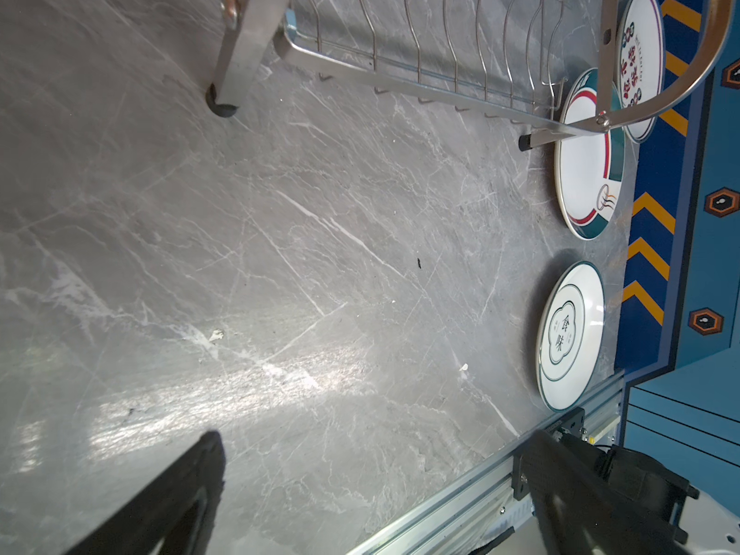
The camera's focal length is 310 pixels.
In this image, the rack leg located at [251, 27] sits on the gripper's left.
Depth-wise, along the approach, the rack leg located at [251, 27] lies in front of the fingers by 6.8 cm.
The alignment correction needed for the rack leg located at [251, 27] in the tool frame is 4.1 cm left and 11.0 cm up.
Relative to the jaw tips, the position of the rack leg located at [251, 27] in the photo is higher.
